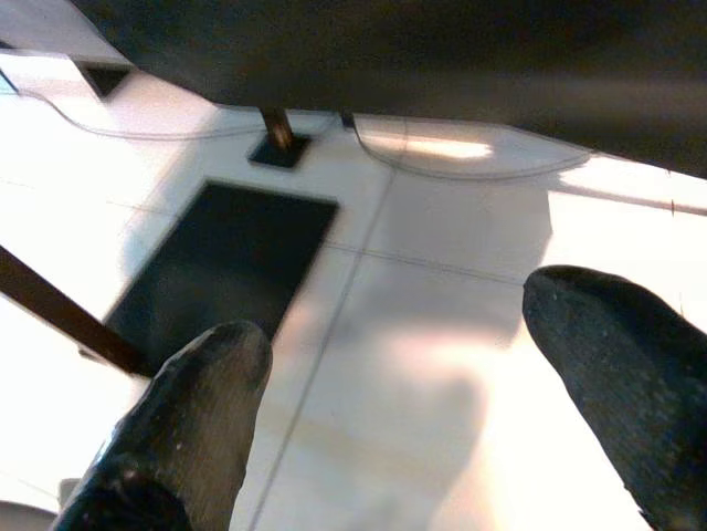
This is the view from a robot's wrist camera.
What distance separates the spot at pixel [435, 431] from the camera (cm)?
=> 62 centimetres
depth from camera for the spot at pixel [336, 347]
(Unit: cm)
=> 71 centimetres
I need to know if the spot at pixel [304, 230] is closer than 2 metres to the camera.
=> yes
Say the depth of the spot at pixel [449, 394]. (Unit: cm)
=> 65 centimetres
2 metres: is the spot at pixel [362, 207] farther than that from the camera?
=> no
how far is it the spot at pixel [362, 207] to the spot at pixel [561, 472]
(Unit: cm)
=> 53 centimetres
